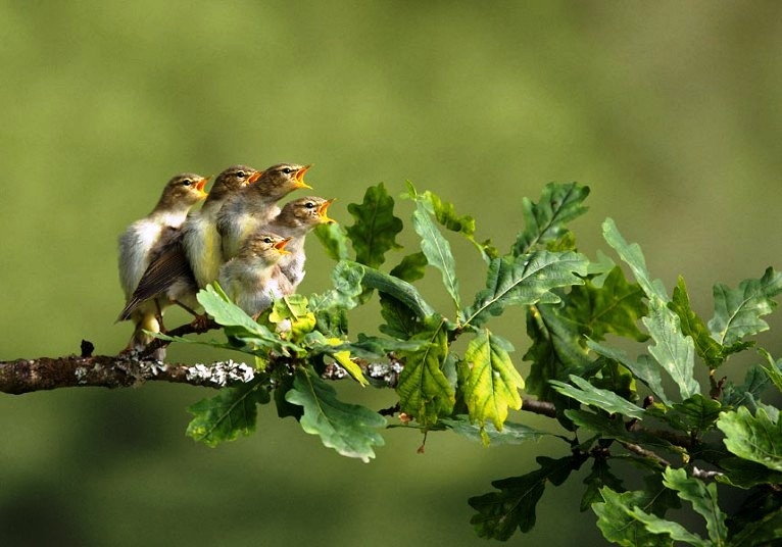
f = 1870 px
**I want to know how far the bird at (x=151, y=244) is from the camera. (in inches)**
39 inches

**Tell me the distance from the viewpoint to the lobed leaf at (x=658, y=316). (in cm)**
95 centimetres

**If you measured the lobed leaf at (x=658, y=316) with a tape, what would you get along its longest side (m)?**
0.10 metres

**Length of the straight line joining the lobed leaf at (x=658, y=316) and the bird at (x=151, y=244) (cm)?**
27 centimetres

